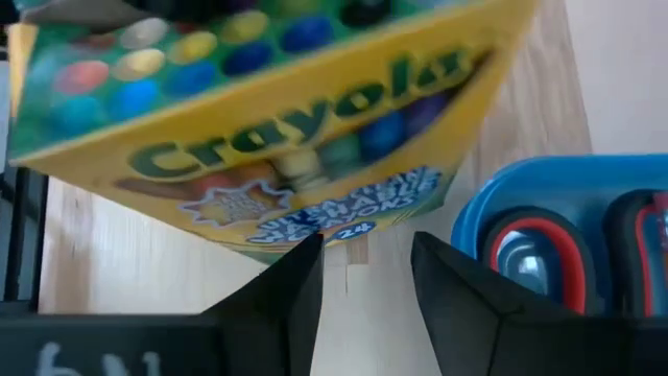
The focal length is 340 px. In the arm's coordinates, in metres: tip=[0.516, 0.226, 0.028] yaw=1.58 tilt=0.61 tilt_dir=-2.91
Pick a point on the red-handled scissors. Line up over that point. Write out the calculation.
Red-handled scissors: at (538, 256)
Spot straight below the gripper: (372, 253)
Offset right in the picture ≈ 0.061 m
Offset up in the picture ≈ -0.002 m
Picture right, in the arm's axes = (cos(yaw), sin(yaw)) = (cos(1.58), sin(1.58)) = (-0.009, 1.000)
Picture up, in the arm's axes = (-sin(yaw), cos(yaw)) = (-1.000, -0.009)
Move = offset right * picture right + offset up * picture up = 0.061 * (-0.009, 1.000) + (-0.002) * (-1.000, -0.009) = (0.001, 0.061) m
Target = tip + move = (0.516, 0.226) + (0.001, 0.061) = (0.517, 0.287) m
Distance to move = sqrt(0.001^2 + 0.061^2) = 0.061 m
Lined up already (within 0.02 m)? 0.061 >= 0.02, so no
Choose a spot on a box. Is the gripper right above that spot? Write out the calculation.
Box: at (283, 116)
Spot straight below the gripper: (372, 253)
Offset right in the picture ≈ -0.008 m
Offset up in the picture ≈ 0.014 m
Picture right, in the arm's axes = (cos(yaw), sin(yaw)) = (cos(1.58), sin(1.58)) = (-0.009, 1.000)
Picture up, in the arm's axes = (-sin(yaw), cos(yaw)) = (-1.000, -0.009)
Move = offset right * picture right + offset up * picture up = -0.008 * (-0.009, 1.000) + 0.014 * (-1.000, -0.009) = (-0.014, -0.008) m
Target = tip + move = (0.516, 0.226) + (-0.014, -0.008) = (0.502, 0.218) m
Distance to move = sqrt((-0.014)^2 + (-0.008)^2) = 0.016 m
Lined up (within 0.02 m)? 0.016 < 0.02, so yes
